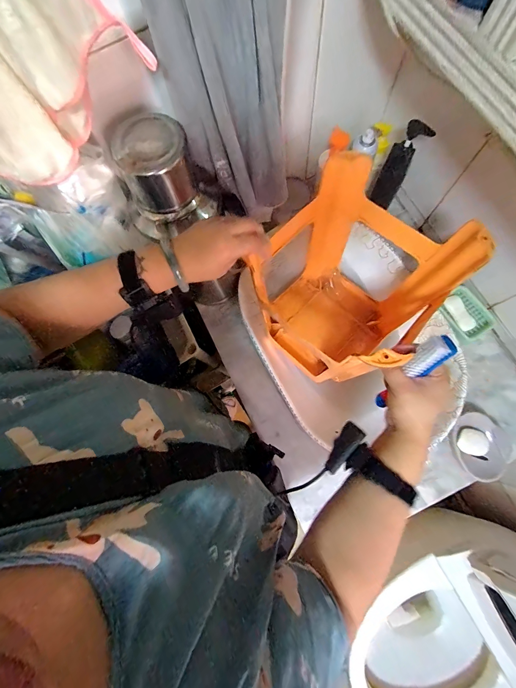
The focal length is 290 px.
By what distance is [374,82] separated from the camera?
1.958ft

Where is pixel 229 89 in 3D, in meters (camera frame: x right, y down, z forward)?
(-0.036, -0.321, 0.371)

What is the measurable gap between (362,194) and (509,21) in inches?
10.13

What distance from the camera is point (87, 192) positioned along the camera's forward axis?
15.59 inches

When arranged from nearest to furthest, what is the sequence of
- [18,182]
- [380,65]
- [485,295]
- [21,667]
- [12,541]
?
[21,667] → [12,541] → [18,182] → [380,65] → [485,295]

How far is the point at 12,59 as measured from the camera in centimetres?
26.2

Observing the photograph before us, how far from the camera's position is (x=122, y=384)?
1.087ft

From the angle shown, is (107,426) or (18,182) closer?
(107,426)

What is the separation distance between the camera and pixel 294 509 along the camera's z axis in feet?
2.016

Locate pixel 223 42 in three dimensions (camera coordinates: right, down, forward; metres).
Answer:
(-0.038, -0.332, 0.322)

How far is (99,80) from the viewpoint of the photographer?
427 mm

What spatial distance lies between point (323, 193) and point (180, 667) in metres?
0.617

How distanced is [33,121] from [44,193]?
84mm

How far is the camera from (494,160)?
51.6cm

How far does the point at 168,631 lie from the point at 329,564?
209 millimetres

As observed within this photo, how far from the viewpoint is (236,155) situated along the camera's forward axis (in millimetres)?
451

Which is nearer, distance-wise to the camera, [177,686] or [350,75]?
[177,686]

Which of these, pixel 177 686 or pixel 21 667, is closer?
pixel 21 667

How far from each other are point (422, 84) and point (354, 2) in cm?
19.1

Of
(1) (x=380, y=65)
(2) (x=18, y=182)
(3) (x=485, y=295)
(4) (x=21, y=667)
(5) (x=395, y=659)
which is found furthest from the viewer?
(5) (x=395, y=659)

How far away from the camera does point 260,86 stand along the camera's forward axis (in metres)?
0.378

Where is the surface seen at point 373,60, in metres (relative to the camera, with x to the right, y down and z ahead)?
(0.224, -0.549, 0.567)

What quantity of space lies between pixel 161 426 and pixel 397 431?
11.33 inches
